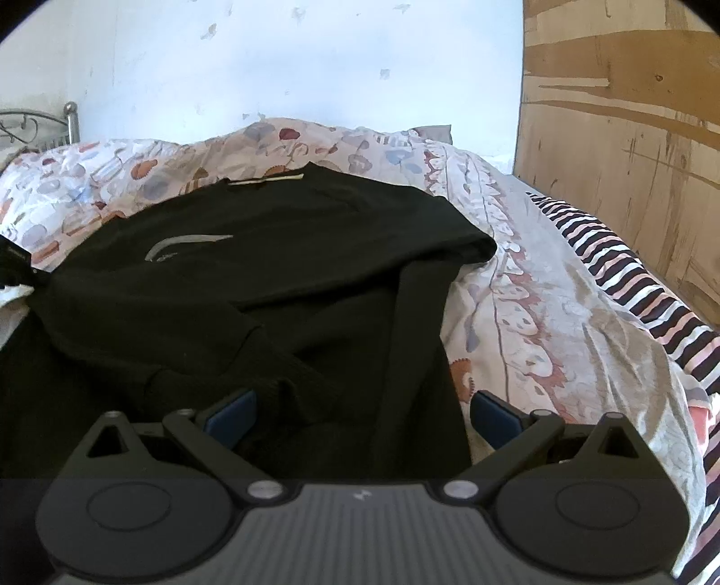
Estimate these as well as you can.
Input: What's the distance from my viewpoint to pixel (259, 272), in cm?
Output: 29.4 cm.
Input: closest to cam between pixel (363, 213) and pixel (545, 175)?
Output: Pixel (363, 213).
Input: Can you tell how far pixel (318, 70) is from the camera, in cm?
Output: 111.9 cm.
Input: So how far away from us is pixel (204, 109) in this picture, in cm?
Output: 118.5 cm.
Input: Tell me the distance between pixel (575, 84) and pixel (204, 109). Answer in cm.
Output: 150.1 cm.
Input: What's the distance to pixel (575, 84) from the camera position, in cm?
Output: 73.2 cm.
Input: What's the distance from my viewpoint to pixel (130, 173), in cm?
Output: 50.0 cm.
